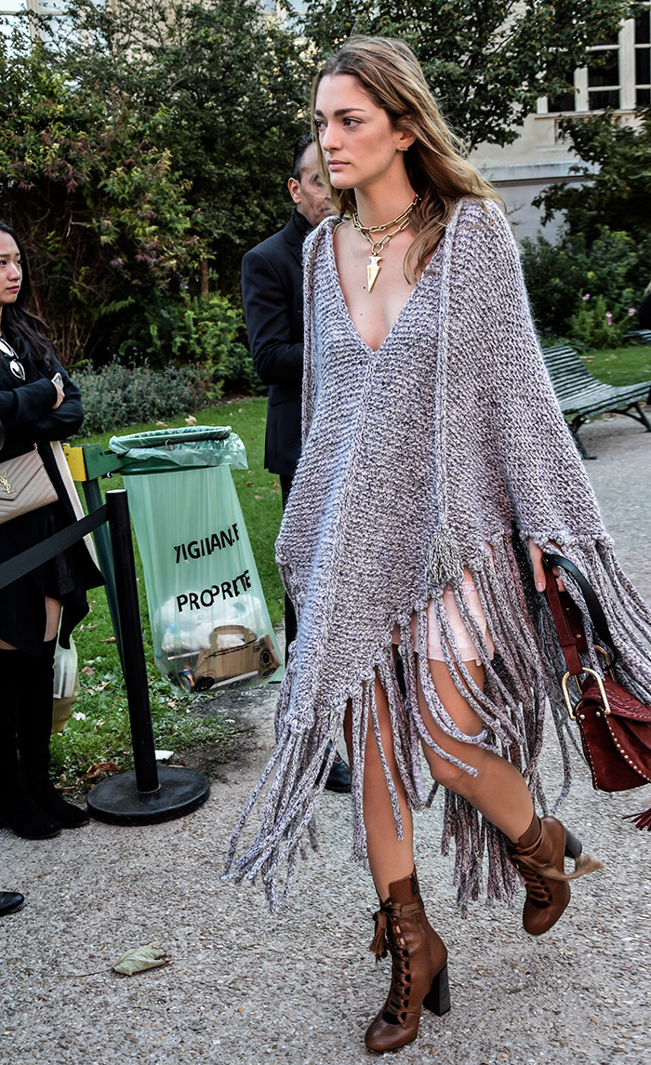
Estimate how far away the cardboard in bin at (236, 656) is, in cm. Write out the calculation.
Opposite edges: (196, 662), (279, 663)
True span ~ 31.4 cm
Apparent span = sqrt((279 - 196)**2 + (663 - 662)**2) = 83 px
Focal length ~ 1000 px
Distance from the camera = focal length * true span / apparent span = 1000 * 31.4 / 83 = 378.3 cm
